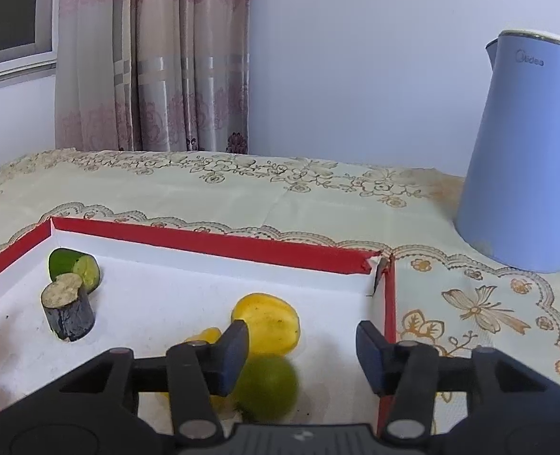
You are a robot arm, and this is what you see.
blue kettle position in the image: (x=546, y=154)
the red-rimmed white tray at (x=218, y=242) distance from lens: 270 millimeters
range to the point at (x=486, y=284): 269 millimeters
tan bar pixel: no tan bar in this image
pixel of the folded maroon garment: no folded maroon garment in this image
